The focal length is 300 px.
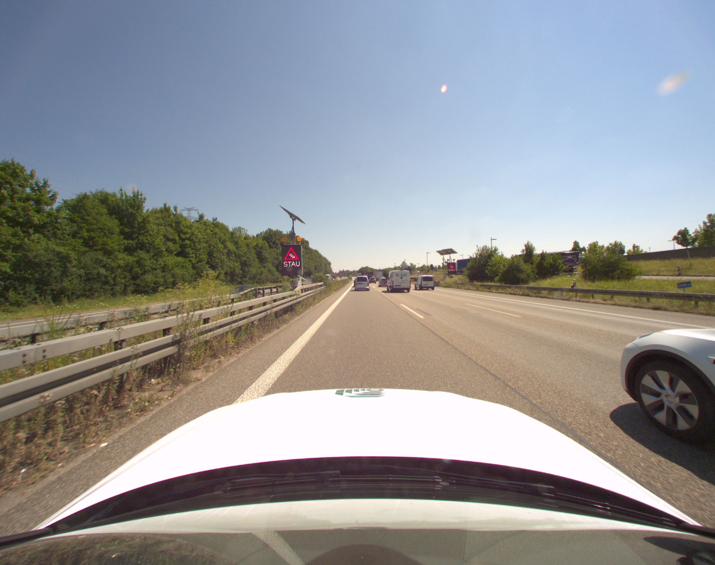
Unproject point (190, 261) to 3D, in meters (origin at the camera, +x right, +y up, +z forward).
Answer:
(-26.52, 3.34, 46.90)

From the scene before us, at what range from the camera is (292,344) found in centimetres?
709

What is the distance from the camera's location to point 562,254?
124 ft

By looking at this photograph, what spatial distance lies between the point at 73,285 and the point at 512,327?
3605cm

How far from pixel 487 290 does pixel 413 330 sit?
988 inches

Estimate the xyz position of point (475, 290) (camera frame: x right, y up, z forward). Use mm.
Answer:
(13331, -853, 33637)

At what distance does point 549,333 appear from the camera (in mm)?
8052

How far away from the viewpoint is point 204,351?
17.6 ft

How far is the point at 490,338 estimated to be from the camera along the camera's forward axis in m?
7.52

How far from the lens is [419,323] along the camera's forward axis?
10.2 metres

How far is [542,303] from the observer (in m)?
16.8

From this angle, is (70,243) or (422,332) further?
(70,243)

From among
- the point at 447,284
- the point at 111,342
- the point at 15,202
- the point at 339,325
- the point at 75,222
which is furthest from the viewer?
the point at 447,284

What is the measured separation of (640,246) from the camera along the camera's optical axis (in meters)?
56.1

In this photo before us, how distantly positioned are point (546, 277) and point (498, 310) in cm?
2259

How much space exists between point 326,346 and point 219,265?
5520 centimetres

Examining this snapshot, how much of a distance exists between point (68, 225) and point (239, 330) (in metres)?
35.1

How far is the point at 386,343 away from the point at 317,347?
1643mm

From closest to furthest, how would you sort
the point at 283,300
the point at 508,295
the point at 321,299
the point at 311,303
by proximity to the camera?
the point at 283,300
the point at 311,303
the point at 321,299
the point at 508,295

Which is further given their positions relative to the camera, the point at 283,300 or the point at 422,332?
the point at 283,300

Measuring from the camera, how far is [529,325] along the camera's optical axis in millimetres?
9523

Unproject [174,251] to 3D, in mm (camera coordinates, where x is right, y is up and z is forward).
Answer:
(-27385, 4521, 44307)
